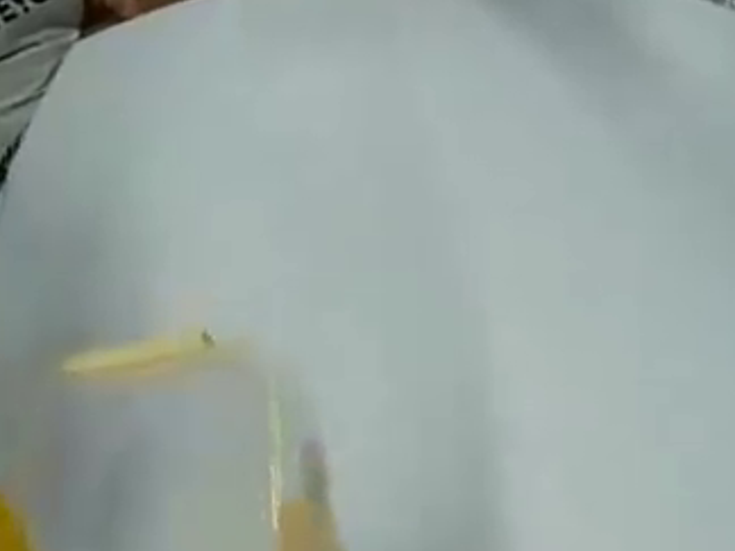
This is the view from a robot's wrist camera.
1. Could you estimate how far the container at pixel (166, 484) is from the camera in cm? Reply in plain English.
Maybe 19.3 cm.
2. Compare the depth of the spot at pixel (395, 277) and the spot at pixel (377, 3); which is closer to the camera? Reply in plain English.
The spot at pixel (395, 277), it seems.
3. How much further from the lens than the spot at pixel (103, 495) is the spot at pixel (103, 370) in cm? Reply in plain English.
Around 3.9 cm, I think.
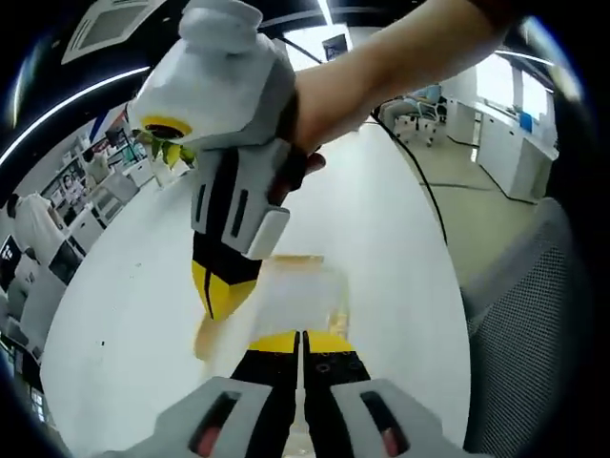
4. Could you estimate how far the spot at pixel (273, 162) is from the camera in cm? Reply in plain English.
Maybe 9.2 cm.
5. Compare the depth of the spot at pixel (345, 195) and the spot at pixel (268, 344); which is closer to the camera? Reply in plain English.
The spot at pixel (268, 344), it seems.
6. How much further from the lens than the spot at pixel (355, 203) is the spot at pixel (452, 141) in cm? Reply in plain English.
Around 211.1 cm, I think.
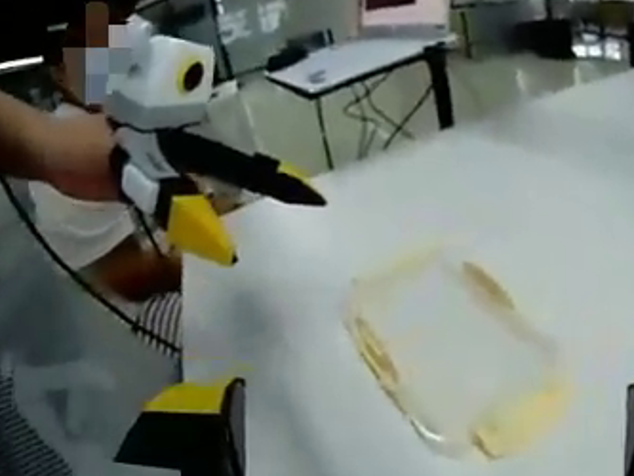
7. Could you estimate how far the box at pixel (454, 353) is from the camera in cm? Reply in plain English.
Maybe 26.5 cm.
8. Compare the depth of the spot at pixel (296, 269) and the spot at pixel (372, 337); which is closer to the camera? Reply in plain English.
The spot at pixel (372, 337), it seems.
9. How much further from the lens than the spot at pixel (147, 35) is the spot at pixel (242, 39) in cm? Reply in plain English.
Around 439.2 cm, I think.
